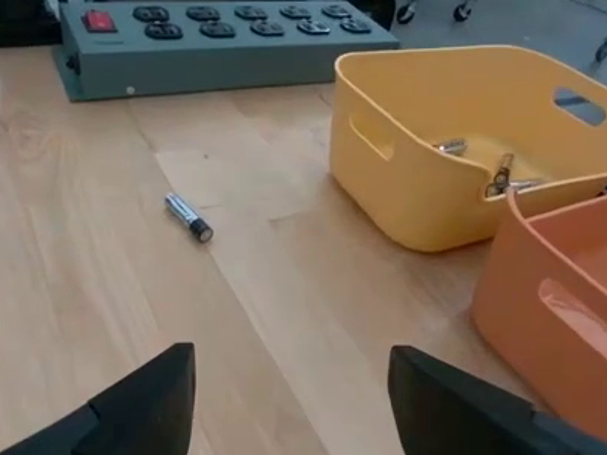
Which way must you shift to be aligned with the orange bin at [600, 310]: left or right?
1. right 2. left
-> 1.
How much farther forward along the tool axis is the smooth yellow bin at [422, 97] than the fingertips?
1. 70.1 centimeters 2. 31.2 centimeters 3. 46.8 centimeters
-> 2.
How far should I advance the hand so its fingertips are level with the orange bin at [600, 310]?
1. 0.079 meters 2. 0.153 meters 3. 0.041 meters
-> 1.
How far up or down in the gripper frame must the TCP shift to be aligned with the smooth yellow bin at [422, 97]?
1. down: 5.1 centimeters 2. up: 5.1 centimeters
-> 2.
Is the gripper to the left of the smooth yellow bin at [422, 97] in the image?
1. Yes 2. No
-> 1.
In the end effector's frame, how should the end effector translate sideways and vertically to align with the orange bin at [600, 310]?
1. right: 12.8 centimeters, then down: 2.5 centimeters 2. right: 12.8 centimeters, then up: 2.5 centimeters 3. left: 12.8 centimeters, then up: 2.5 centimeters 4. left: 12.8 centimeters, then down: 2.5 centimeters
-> 1.
